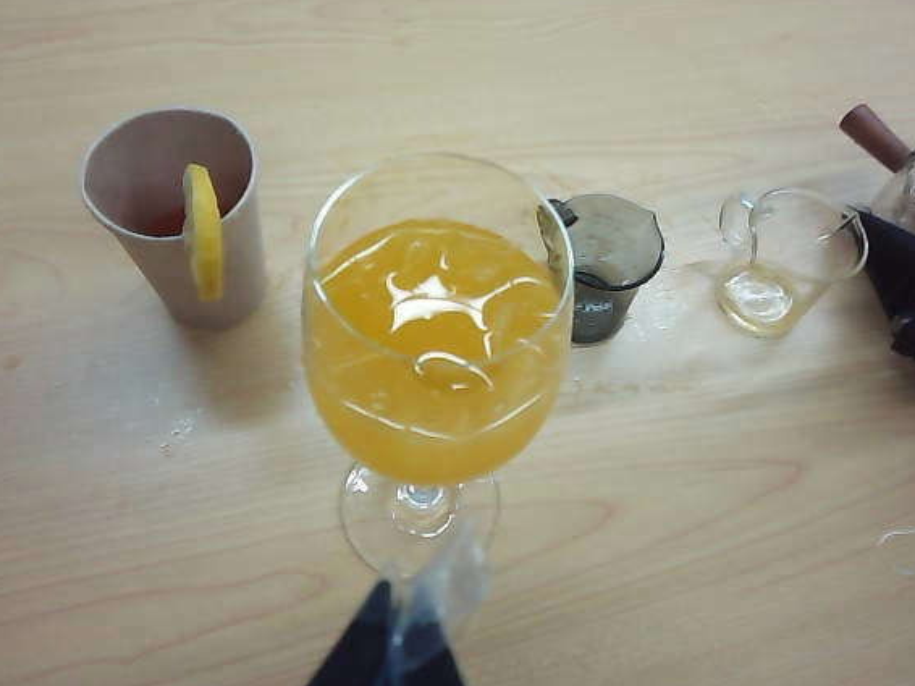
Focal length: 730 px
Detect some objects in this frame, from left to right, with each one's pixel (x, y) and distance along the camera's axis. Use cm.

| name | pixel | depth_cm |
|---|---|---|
| white cup | [131, 173] | 34.3 |
| yellow lemon slice | [202, 235] | 27.1 |
| wine glass | [437, 298] | 20.0 |
| clear glass cup | [788, 246] | 44.4 |

